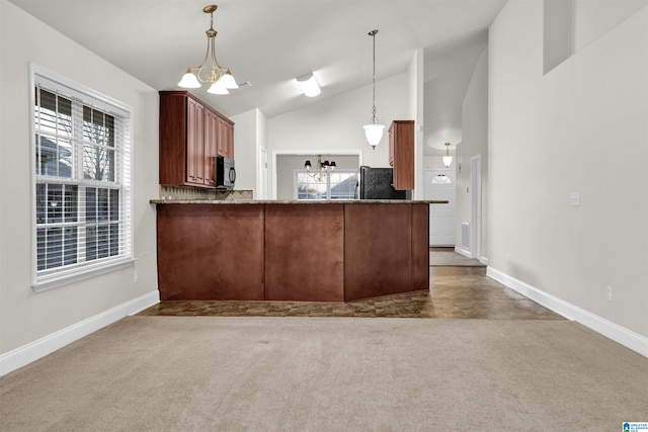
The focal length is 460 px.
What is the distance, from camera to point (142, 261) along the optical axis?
4.70 meters

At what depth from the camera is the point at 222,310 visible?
4.62m

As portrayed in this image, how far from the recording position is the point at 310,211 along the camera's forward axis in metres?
4.89

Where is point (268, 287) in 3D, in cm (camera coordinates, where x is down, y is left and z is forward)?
(78, 60, 496)

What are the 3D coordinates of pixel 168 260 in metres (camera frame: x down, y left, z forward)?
(0.49, 1.71, 5.03)

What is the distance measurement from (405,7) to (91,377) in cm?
504

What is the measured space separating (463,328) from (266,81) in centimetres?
445

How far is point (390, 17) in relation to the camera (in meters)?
5.71

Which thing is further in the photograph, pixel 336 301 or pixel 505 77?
pixel 505 77

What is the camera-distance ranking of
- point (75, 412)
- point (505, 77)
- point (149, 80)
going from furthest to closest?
point (505, 77)
point (149, 80)
point (75, 412)

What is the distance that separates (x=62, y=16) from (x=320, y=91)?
5.51 metres

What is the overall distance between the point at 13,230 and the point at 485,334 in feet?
11.4

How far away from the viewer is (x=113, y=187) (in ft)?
13.8

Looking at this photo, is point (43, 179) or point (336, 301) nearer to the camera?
point (43, 179)

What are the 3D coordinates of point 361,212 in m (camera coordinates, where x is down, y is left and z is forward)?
(-0.03, -0.41, 5.00)

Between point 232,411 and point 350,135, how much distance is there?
734 cm

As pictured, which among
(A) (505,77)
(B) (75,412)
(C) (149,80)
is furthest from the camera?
(A) (505,77)

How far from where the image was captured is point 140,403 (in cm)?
238

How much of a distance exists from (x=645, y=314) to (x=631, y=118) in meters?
1.41

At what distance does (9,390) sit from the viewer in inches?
102

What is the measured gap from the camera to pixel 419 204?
5.53 m

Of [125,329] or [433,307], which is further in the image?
[433,307]

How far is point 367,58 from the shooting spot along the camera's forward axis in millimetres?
7168
